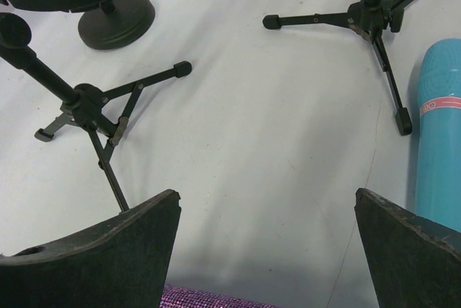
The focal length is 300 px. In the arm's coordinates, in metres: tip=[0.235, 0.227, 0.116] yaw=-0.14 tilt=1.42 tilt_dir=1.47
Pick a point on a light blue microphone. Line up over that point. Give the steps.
Light blue microphone: at (449, 75)
Going straight down, the gripper lands at: (301, 247)
Error right in the image: about 0.128 m
Error up in the image: about 0.114 m
Image right, in the arm's axes = (cos(yaw), sin(yaw)) = (cos(-0.14), sin(-0.14)) = (0.990, -0.140)
Image up, in the arm's axes = (-sin(yaw), cos(yaw)) = (0.140, 0.990)
Move = error right * image right + error up * image up = 0.128 * (0.990, -0.140) + 0.114 * (0.140, 0.990) = (0.143, 0.095) m
Goal = tip + move = (0.235, 0.227) + (0.143, 0.095) = (0.378, 0.322) m
Length of the move = sqrt(0.143^2 + 0.095^2) = 0.172 m
Already lined up (within 0.02 m)? 0.172 >= 0.02, so no
